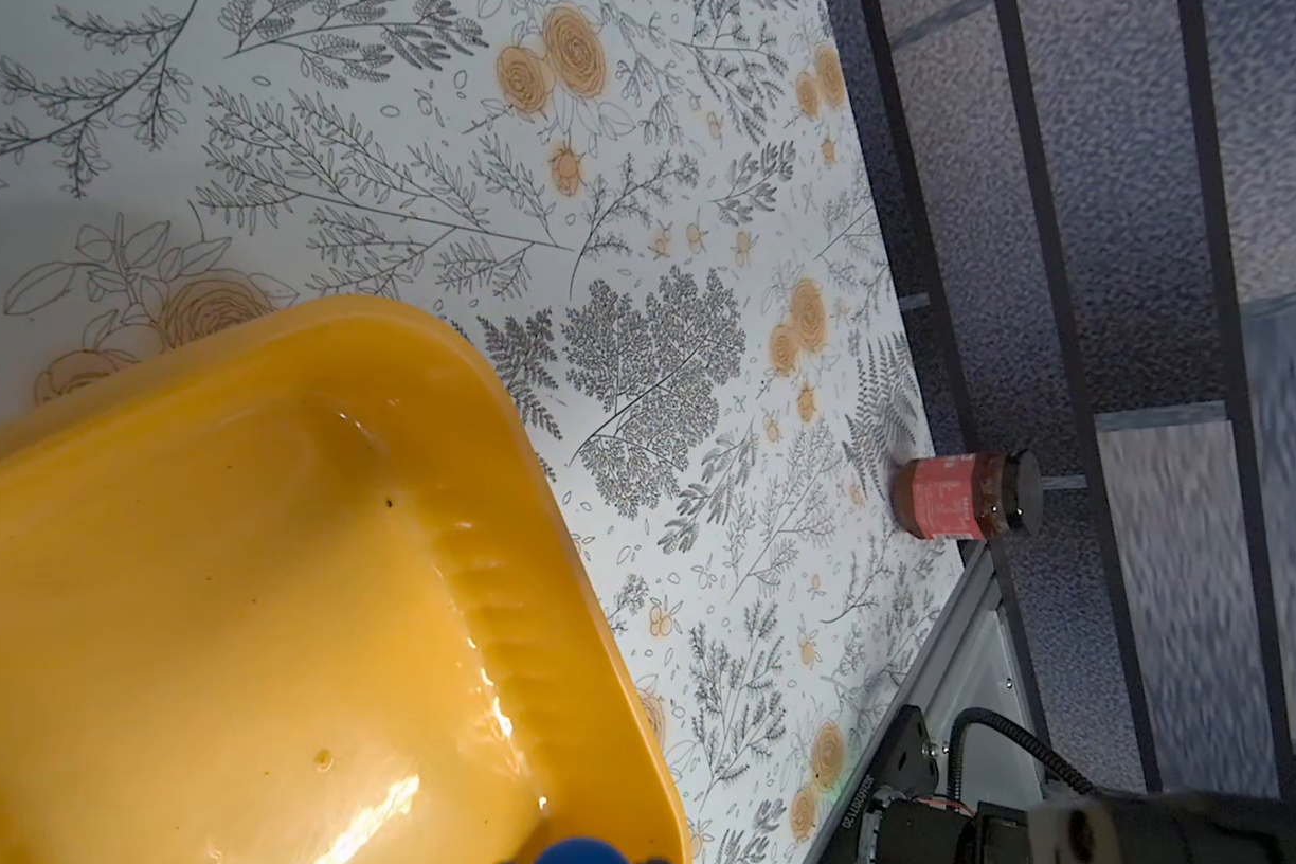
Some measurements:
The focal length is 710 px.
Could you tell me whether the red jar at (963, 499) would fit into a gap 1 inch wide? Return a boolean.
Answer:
False
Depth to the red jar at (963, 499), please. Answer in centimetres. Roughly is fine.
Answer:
49 centimetres
